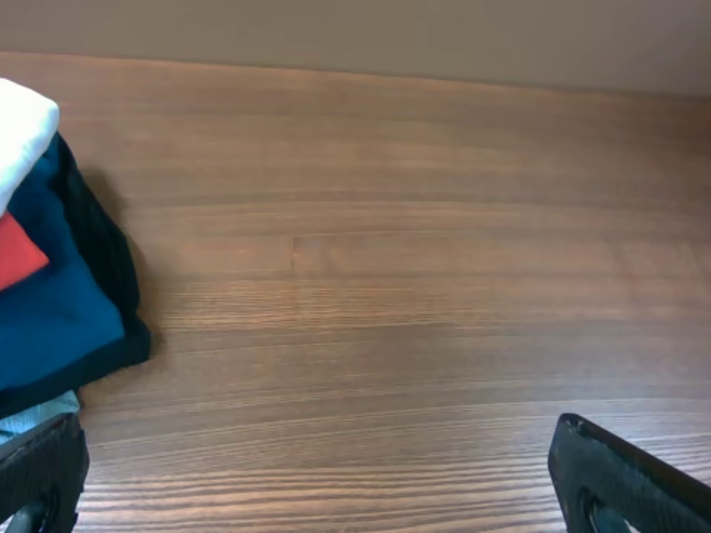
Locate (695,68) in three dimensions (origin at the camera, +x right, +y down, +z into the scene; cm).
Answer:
(50.2, -29.3, 74.2)

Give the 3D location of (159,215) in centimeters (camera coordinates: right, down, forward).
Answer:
(-19.4, -5.1, 46.2)

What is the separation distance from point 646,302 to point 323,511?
0.404m

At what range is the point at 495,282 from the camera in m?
0.503

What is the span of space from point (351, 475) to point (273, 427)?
2.80 inches

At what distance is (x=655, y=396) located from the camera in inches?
18.43

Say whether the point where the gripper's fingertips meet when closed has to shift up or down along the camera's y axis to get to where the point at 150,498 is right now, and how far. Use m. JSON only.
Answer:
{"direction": "down", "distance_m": 0.131}

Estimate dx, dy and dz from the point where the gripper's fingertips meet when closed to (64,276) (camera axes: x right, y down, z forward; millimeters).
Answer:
(-189, -27, 215)

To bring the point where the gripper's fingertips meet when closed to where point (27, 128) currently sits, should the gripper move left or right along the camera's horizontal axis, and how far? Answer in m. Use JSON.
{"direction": "left", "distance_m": 0.191}

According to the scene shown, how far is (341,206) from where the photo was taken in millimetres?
517

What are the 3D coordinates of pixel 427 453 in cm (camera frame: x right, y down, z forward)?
(5.7, 15.1, 39.1)

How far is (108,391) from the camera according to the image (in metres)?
0.362

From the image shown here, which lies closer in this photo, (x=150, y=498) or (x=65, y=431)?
(x=65, y=431)

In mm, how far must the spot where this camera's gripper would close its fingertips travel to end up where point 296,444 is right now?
299

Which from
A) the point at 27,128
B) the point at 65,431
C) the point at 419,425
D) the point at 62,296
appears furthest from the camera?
the point at 419,425

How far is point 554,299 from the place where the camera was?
507 mm

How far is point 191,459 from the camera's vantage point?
0.349 meters

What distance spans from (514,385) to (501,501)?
0.101 meters

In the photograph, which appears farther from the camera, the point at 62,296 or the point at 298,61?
the point at 298,61

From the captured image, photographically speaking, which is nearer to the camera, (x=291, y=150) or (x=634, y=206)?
(x=291, y=150)

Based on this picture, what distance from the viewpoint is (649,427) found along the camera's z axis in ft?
1.469

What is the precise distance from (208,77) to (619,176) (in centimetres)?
54.1

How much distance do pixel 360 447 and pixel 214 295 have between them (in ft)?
0.599

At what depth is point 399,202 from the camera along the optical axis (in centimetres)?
53.8

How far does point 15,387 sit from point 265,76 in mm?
464

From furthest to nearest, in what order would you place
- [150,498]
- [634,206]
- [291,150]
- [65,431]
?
[634,206]
[291,150]
[150,498]
[65,431]

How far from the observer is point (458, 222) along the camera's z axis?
1.768ft
